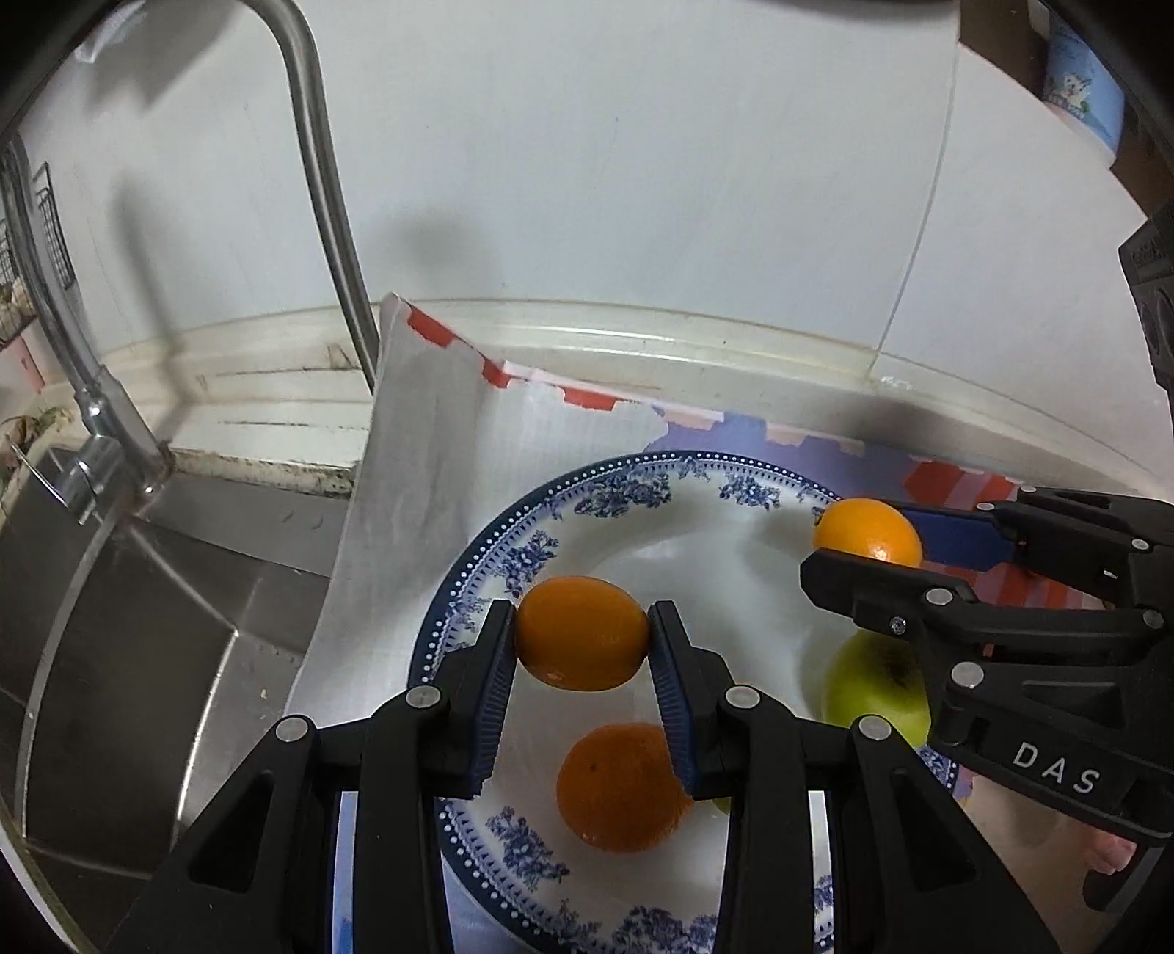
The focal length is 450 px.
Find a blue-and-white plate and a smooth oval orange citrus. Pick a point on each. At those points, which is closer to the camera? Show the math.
Blue-and-white plate: at (703, 531), depth: about 18.8 cm
Smooth oval orange citrus: at (580, 634), depth: about 10.2 cm
Comparison: 10.2 < 18.8
Answer: smooth oval orange citrus
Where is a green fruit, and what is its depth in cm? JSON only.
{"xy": [874, 677], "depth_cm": 10.9}
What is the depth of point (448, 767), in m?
0.062
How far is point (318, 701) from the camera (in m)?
0.133
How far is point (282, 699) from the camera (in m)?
0.160
